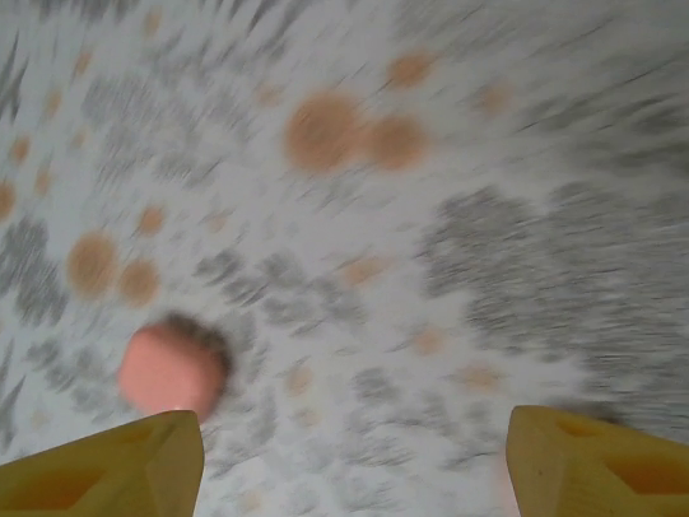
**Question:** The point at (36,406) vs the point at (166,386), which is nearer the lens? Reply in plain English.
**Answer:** The point at (166,386) is closest.

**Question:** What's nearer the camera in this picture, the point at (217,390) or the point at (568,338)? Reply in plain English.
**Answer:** the point at (568,338)

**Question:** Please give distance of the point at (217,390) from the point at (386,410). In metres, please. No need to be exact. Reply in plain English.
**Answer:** Roughly 0.09 m.

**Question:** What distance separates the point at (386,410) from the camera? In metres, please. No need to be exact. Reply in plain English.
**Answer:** Depth: 0.24 m.

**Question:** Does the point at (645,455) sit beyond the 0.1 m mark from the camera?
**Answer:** no

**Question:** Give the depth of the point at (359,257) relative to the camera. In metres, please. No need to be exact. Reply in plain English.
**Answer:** I'd say 0.25 m.

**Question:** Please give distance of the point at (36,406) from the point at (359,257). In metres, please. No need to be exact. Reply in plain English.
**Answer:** 0.24 m or so.

